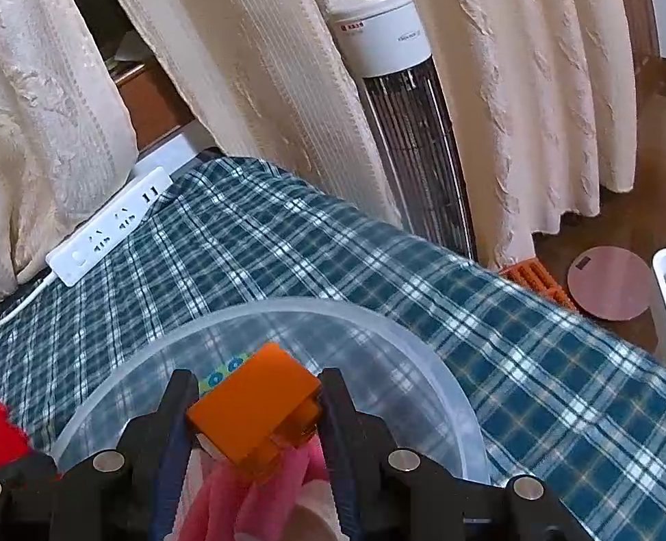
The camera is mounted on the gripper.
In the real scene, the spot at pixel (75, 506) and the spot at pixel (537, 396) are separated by 17.2cm, point to point.
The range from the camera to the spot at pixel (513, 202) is 86.3cm.
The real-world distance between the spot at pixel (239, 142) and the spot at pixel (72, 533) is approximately 57.4cm.
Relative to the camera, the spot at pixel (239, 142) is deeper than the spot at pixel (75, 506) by 51.5cm.
